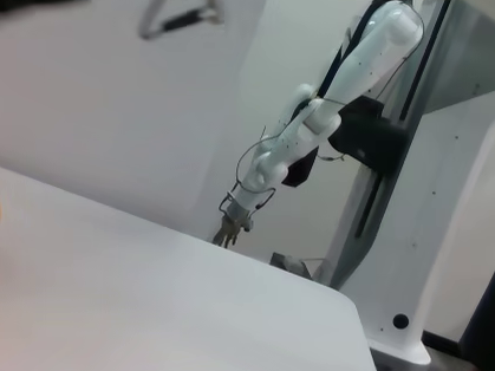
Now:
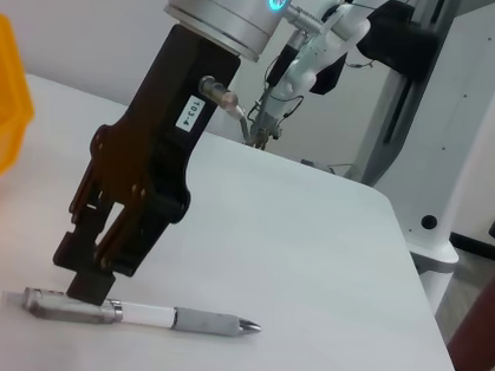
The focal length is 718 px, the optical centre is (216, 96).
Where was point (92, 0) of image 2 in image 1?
[66, 96]
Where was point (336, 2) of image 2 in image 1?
[308, 96]
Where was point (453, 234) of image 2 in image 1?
[426, 333]
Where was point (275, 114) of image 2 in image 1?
[247, 205]
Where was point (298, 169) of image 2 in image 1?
[264, 270]
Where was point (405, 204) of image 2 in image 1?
[376, 303]
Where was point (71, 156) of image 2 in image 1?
[35, 255]
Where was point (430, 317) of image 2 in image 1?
out of view
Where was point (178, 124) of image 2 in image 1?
moved
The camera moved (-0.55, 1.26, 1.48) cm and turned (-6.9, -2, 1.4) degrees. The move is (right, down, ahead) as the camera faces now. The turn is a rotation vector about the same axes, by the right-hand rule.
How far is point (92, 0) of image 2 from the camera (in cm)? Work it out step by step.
Match in image 1: (66, 96)
Lens distortion: small
With the camera's turn undone = (66, 96) rotated by (6.9, 2, -1.4) degrees = (90, 13)
Disparity in y = 13 − 0 = 13 px
Pixels from centre = 13 − 96 = -83 px
Depth = (focal length × move down − pixels from centre × move ahead) / disparity = (718 × 1.26 − (-83) × 1.48) / 13 = (904.68 − (-122.84)) / 13 = 1027.52 / 13 = 79.0 cm
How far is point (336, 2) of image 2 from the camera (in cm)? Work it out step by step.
Match in image 1: (308, 96)
Lens distortion: small
With the camera's turn undone = (308, 96) rotated by (6.9, 2, -1.4) degrees = (333, 6)
Disparity in y = 6 − 2 = 4 px, too small to triangulate
Estimated depth ≈ 213.5 cm
